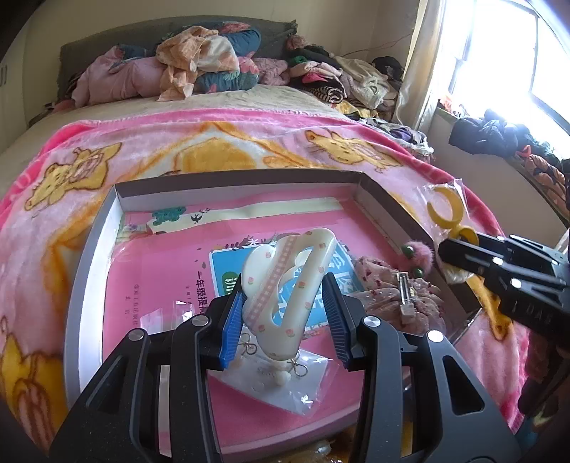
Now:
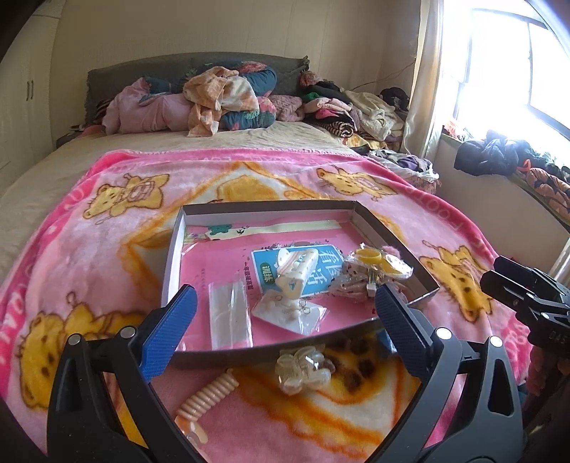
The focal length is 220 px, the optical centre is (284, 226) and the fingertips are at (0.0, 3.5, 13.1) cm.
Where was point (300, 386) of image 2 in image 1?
out of view
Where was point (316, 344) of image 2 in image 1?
[319, 443]
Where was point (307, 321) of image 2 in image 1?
[301, 388]
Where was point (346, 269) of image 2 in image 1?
[362, 276]
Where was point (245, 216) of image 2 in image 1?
[207, 193]
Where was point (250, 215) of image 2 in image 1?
[213, 192]
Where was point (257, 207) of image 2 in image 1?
[225, 180]
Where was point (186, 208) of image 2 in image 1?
[123, 186]
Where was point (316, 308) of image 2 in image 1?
[316, 364]
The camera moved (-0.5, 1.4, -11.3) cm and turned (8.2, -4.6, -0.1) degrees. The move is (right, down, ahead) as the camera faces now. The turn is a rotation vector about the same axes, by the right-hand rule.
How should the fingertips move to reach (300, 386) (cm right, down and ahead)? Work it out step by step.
Match in image 1: out of view, so can't triangulate
Depth by eye ≈ 13.7 cm
Right of the camera ≈ 1.3 cm
Down from the camera ≈ 12.4 cm
Offset = (right, down, depth) - fingertips = (1.3, 12.4, 13.7) - (0.0, 3.5, 13.1) = (1.3, 8.9, 0.6) cm
Between the fingers? no
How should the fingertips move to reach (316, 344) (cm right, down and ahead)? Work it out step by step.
Match in image 1: (319, 443)
Lens distortion: too large to triangulate
Depth by eye ≈ 16.2 cm
Right of the camera ≈ 2.7 cm
Down from the camera ≈ 9.7 cm
Offset = (right, down, depth) - fingertips = (2.7, 9.7, 16.2) - (0.0, 3.5, 13.1) = (2.7, 6.2, 3.1) cm
Between the fingers? no
